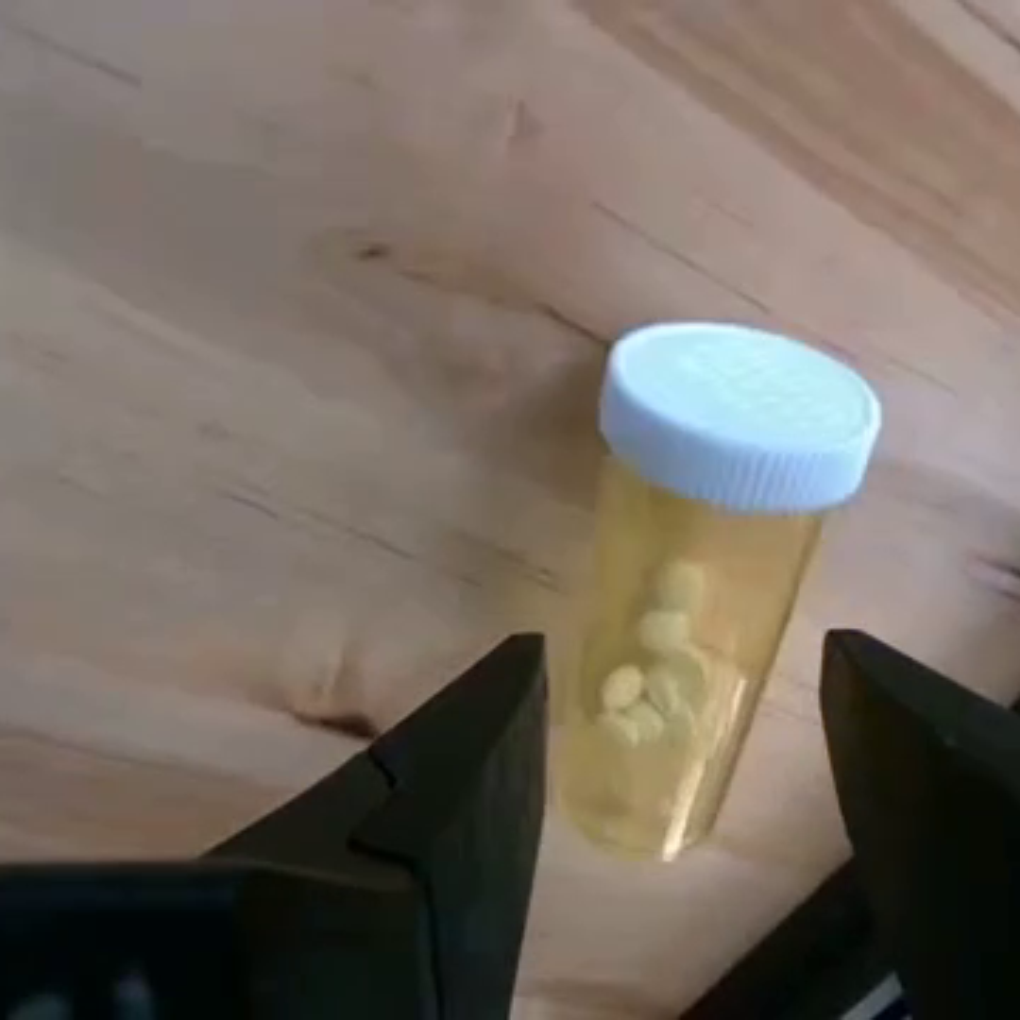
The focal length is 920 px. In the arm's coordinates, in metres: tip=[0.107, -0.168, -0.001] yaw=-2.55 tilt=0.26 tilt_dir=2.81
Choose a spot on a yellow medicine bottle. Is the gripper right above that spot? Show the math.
Yellow medicine bottle: pixel (675, 667)
Where the gripper would land: (693, 645)
Error right in the picture ≈ -0.002 m
Error up in the picture ≈ -0.002 m
Picture right, in the arm's axes = (cos(yaw), sin(yaw)) = (cos(-2.55), sin(-2.55)) = (-0.830, -0.558)
Picture up, in the arm's axes = (-sin(yaw), cos(yaw)) = (0.558, -0.830)
Move = error right × picture right + error up × picture up = -0.002 × (-0.830, -0.558) + (-0.002) × (0.558, -0.830) = (0.001, 0.003) m
Goal = tip + move = (0.107, -0.168) + (0.001, 0.003) = (0.108, -0.165) m
Distance to move = √(0.001² + 0.003²) = 0.003 m
Lined up (within 0.02 m)? 0.003 < 0.02, so yes
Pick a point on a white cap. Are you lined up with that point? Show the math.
White cap: pixel (738, 417)
Where the gripper would land: (693, 645)
Error right in the picture ≈ 0.003 m
Error up in the picture ≈ 0.032 m
Picture right, in the arm's axes = (cos(yaw), sin(yaw)) = (cos(-2.55), sin(-2.55)) = (-0.830, -0.558)
Picture up, in the arm's axes = (-sin(yaw), cos(yaw)) = (0.558, -0.830)
Move = error right × picture right + error up × picture up = 0.003 × (-0.830, -0.558) + 0.032 × (0.558, -0.830) = (0.015, -0.028) m
Goal = tip + move = (0.107, -0.168) + (0.015, -0.028) = (0.122, -0.196) m
Distance to move = √(0.015² + (-0.028)²) = 0.032 m
Lined up (within 0.02 m)? 0.032 ≥ 0.02, so no
